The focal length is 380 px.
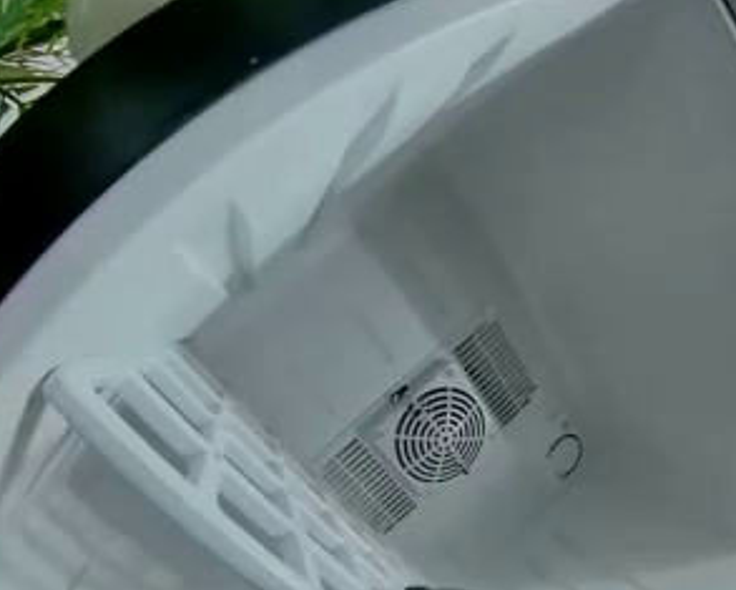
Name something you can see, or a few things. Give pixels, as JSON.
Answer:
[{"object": "shelf", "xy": [214, 480]}]

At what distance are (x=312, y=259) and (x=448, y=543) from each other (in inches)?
10.30

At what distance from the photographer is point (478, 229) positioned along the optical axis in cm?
28.6

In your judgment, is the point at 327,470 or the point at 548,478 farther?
the point at 548,478

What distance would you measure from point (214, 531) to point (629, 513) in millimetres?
352

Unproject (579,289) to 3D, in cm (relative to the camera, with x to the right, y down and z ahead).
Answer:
(14.3, -0.9, 24.8)

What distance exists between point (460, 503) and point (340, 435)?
12.7cm

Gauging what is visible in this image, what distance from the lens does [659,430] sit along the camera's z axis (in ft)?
0.799

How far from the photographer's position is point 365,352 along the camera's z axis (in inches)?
10.33

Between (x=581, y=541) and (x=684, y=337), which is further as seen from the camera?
(x=581, y=541)

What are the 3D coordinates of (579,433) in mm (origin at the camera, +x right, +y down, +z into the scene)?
(201, 119, 315)

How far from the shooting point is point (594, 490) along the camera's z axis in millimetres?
299

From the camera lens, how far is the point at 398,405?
26.7 centimetres

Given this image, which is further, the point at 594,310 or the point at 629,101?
the point at 594,310

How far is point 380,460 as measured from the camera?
26.3cm

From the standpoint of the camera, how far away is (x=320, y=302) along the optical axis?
0.256 meters

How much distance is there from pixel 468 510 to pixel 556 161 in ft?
0.883

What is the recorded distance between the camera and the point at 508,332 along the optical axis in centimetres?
29.4
